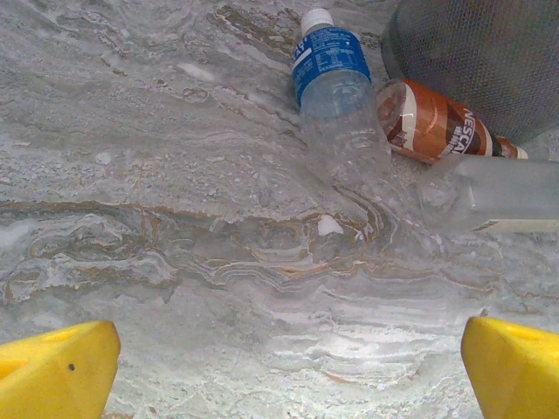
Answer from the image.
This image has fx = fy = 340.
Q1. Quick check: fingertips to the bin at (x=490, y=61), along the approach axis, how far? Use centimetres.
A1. 25 cm.

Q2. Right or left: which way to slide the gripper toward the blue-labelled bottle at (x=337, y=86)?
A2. Right.

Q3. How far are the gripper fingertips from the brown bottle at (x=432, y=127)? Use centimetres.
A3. 24 cm.

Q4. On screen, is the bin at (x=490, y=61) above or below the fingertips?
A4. Above.

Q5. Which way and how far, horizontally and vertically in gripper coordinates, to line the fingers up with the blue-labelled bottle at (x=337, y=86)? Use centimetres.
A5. Right by 4 cm / up by 4 cm.

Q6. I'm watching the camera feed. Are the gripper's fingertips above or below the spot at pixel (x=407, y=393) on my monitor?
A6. Above.

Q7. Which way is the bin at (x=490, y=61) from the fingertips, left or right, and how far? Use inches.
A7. Right by 7 in.

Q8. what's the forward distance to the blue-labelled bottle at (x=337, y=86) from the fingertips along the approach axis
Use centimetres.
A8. 21 cm.

